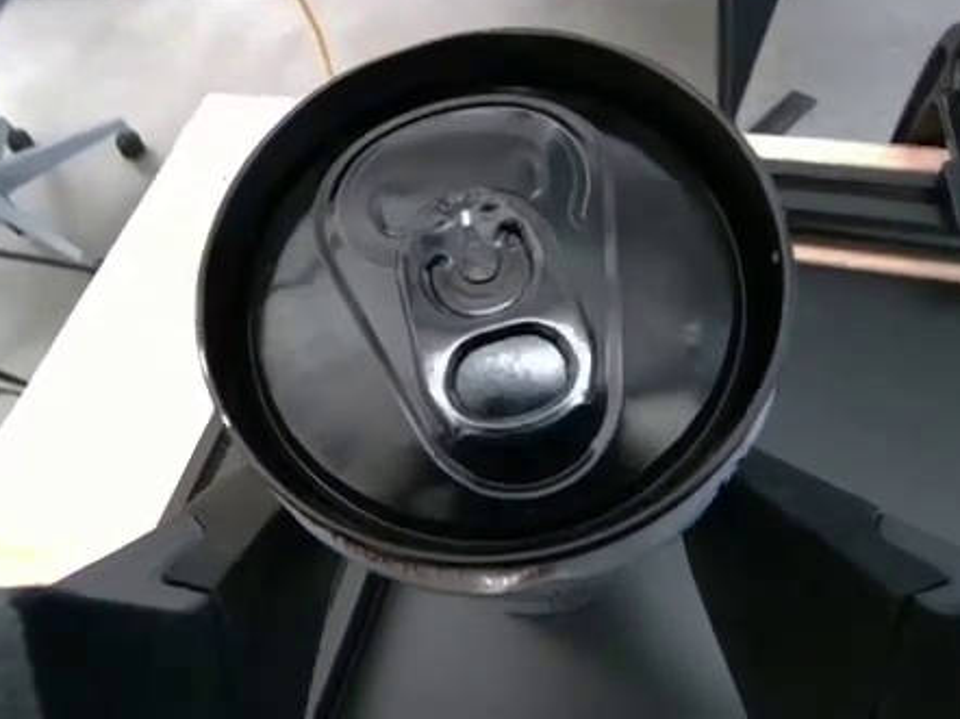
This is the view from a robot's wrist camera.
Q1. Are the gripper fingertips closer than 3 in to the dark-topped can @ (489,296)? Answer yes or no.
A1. Yes

